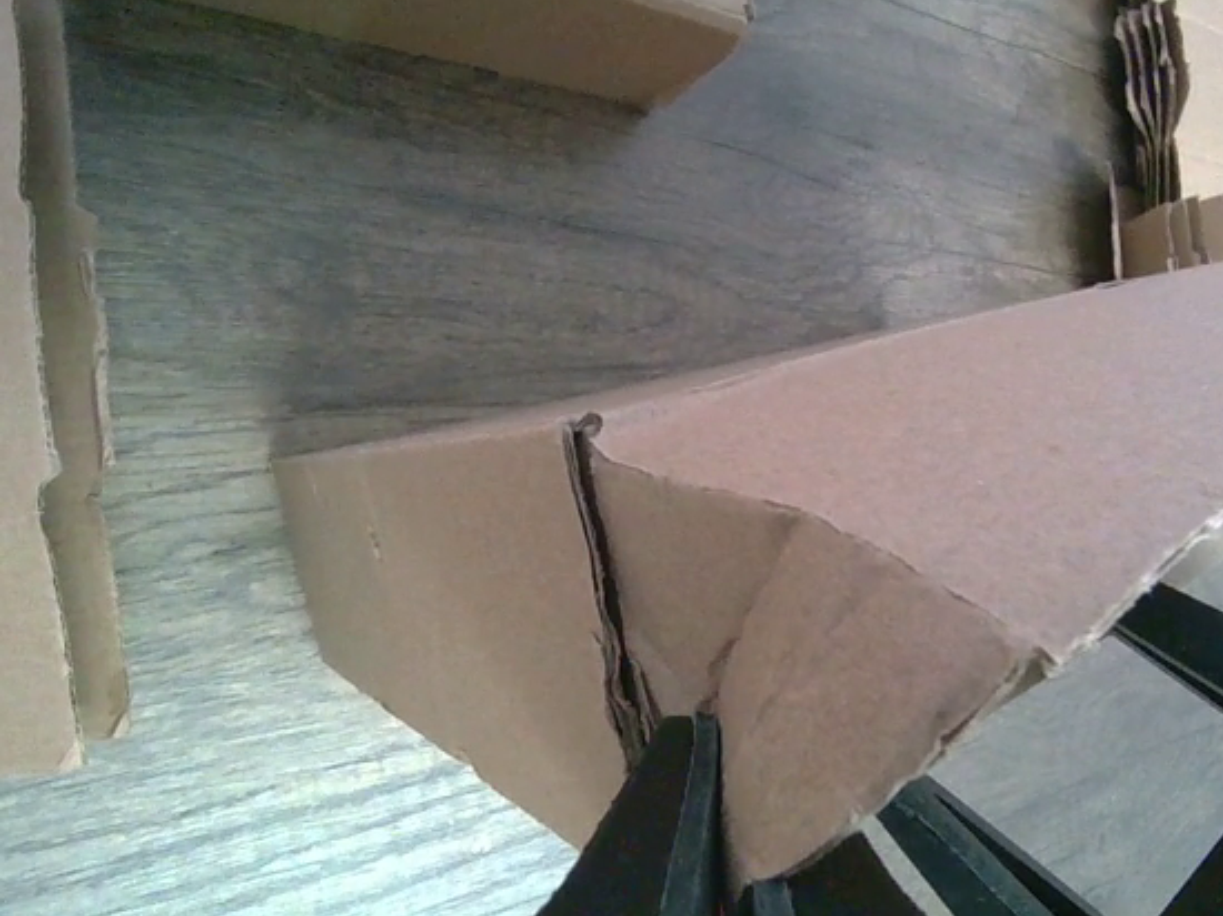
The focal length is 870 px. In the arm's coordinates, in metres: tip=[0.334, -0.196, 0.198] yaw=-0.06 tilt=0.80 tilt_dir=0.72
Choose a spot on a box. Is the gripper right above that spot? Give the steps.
Box: pixel (61, 661)
Spot straight below the gripper: (575, 711)
Error right in the image ≈ -0.061 m
Error up in the image ≈ 0.000 m
Image right, in the arm's axes = (cos(yaw), sin(yaw)) = (cos(-0.06), sin(-0.06)) = (0.998, -0.060)
Image up, in the arm's axes = (-sin(yaw), cos(yaw)) = (0.060, 0.998)
Move = error right × image right + error up × image up = -0.061 × (0.998, -0.060) + 0.000 × (0.060, 0.998) = (-0.061, 0.004) m
Goal = tip + move = (0.334, -0.196) + (-0.061, 0.004) = (0.273, -0.192) m
Distance to move = √((-0.061)² + 0.004²) = 0.061 m
Lined up (within 0.02 m)? 0.061 ≥ 0.02, so no
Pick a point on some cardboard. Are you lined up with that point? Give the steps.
Cardboard: pixel (857, 541)
Spot straight below the gripper: (575, 711)
Error right in the image ≈ -0.006 m (measured in the arm's xy plane; from this camera angle, the point appears right of the landing spot)
Error up in the image ≈ 0.025 m
Image right, in the arm's axes = (cos(yaw), sin(yaw)) = (cos(-0.06), sin(-0.06)) = (0.998, -0.060)
Image up, in the arm's axes = (-sin(yaw), cos(yaw)) = (0.060, 0.998)
Move = error right × image right + error up × image up = -0.006 × (0.998, -0.060) + 0.025 × (0.060, 0.998) = (-0.004, 0.025) m
Goal = tip + move = (0.334, -0.196) + (-0.004, 0.025) = (0.330, -0.171) m
Distance to move = √((-0.004)² + 0.025²) = 0.025 m
Lined up (within 0.02 m)? 0.025 ≥ 0.02, so no
